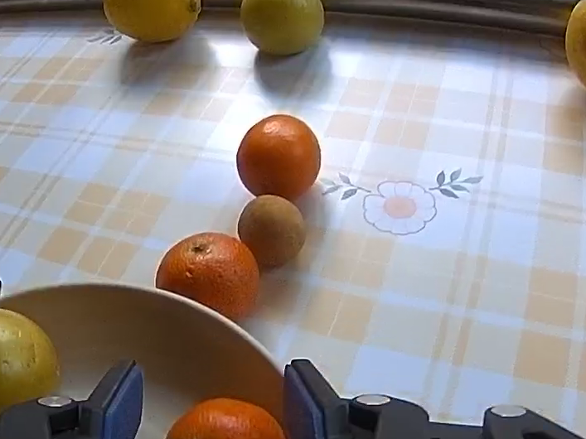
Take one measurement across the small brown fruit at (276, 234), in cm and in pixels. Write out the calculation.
Real span ≈ 2.9 cm
Edge pixels: (252, 199), (295, 260)
Span in the image = √((295 − 252)² + (260 − 199)²) = 75 px
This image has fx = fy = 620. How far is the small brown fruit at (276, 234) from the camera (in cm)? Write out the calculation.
Distance from the camera = focal length × real span ÷ span in the image = 620 × 2.9 ÷ 75 = 24.0 cm
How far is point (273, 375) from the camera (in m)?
0.184
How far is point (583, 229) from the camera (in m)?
0.219
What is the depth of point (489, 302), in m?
0.211
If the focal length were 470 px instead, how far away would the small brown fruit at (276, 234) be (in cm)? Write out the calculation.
Distance from the camera = focal length × real span ÷ span in the image = 470 × 2.9 ÷ 75 = 18.2 cm
